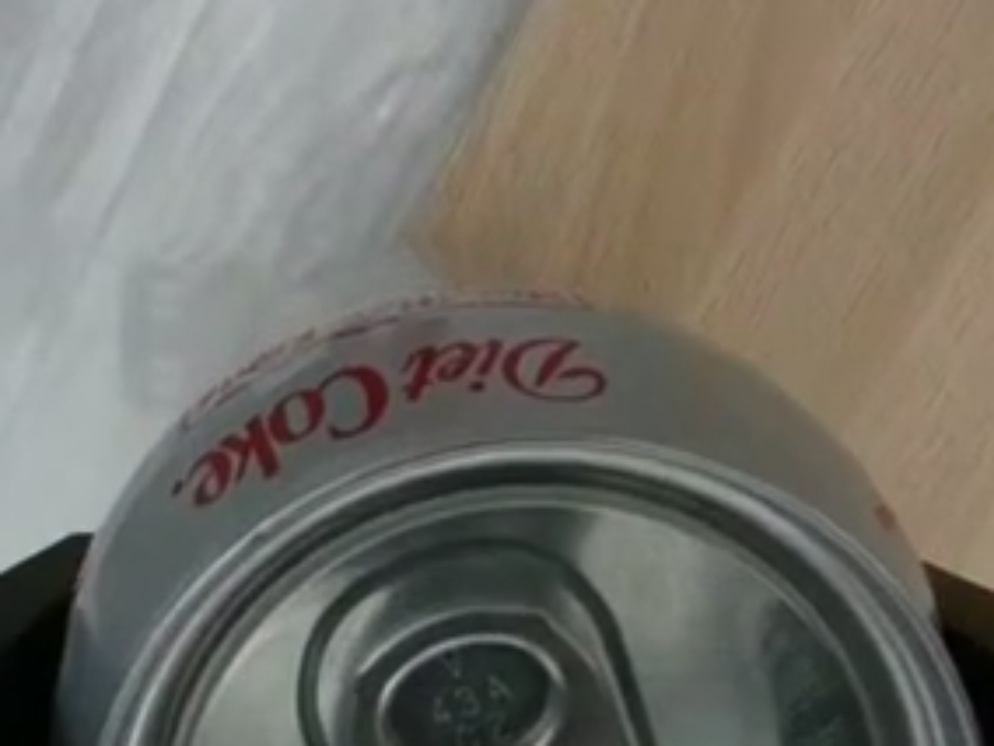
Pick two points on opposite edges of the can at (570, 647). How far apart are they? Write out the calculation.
True size ≈ 5.8 cm
Endpoints: (68, 647), (943, 647)
Size in pixels = 943 − 68 = 875 px
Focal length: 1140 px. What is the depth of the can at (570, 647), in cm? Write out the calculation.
Distance from the camera = focal length × true size / size in pixels = 1140 × 5.8 / 875 = 7.6 cm
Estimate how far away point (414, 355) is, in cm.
7.9
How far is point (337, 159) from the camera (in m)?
0.221
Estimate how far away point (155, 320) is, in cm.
22.7
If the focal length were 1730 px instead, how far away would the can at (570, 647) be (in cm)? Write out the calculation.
Distance from the camera = focal length × true size / size in pixels = 1730 × 5.8 / 875 = 11.5 cm
